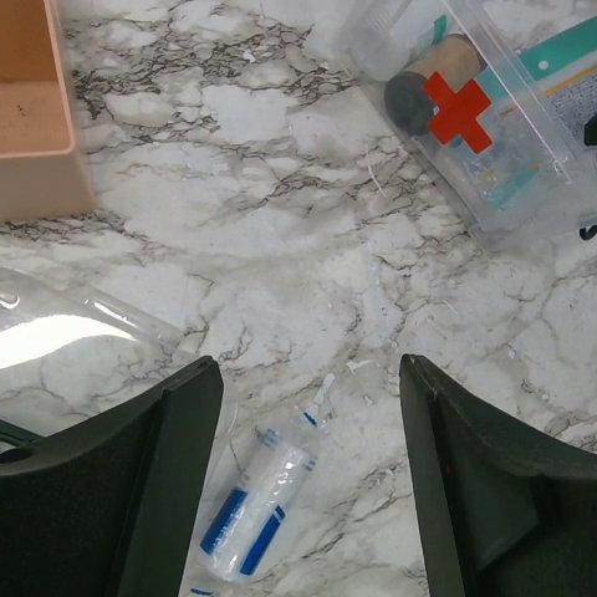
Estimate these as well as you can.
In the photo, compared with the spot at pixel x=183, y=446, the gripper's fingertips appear higher.
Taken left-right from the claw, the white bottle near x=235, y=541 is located 5 centimetres to the left.
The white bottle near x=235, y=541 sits 27 centimetres from the camera.
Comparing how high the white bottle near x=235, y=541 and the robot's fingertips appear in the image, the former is lower.
